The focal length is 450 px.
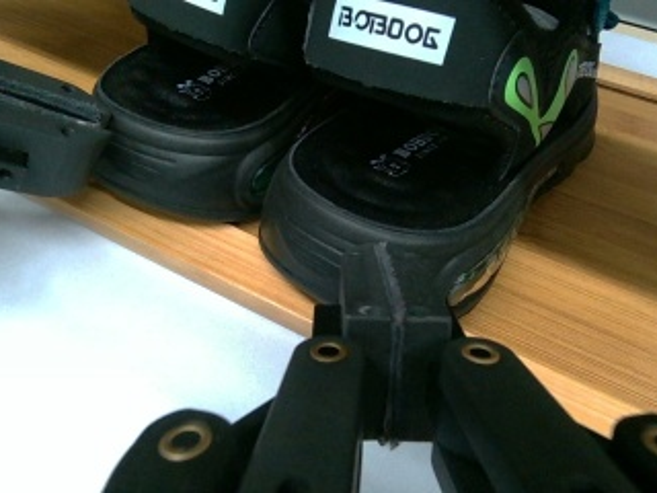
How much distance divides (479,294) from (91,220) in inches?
5.03

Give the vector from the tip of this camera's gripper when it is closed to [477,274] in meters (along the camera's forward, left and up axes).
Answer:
(0.007, -0.030, -0.001)

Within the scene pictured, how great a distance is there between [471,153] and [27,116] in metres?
0.122

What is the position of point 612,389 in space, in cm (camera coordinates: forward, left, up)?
(12.5, -8.1, -4.1)

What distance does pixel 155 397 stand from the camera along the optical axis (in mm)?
120

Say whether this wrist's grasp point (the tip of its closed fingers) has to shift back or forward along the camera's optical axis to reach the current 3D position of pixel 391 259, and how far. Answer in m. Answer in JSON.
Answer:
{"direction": "back", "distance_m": 0.025}

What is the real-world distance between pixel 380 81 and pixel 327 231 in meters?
0.039

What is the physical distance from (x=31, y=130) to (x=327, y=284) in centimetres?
8.4

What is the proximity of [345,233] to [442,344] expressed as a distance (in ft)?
0.147

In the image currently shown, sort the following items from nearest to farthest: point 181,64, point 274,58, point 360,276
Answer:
point 360,276 → point 274,58 → point 181,64

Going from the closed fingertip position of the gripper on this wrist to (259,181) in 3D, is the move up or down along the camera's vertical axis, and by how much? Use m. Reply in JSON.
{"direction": "up", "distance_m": 0.027}

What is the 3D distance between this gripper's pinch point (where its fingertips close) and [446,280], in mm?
20

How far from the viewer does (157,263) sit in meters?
0.148

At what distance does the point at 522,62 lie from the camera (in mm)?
108

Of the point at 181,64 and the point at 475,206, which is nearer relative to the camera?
the point at 475,206

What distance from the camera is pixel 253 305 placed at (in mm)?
136

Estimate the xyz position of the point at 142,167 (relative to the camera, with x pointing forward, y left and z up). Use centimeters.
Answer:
(13.5, 5.6, 2.4)

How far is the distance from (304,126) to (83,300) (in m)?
0.088

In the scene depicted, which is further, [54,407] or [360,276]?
[54,407]

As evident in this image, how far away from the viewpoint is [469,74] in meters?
0.104

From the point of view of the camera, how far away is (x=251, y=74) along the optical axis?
0.157m

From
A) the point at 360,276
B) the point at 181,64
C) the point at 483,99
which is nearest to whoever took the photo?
the point at 360,276

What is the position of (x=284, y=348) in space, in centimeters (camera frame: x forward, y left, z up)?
(13.2, 1.3, -3.0)

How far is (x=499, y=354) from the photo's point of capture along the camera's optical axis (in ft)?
0.218

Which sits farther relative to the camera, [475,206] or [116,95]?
[116,95]

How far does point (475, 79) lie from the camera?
0.104 metres

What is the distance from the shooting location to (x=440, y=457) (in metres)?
0.070
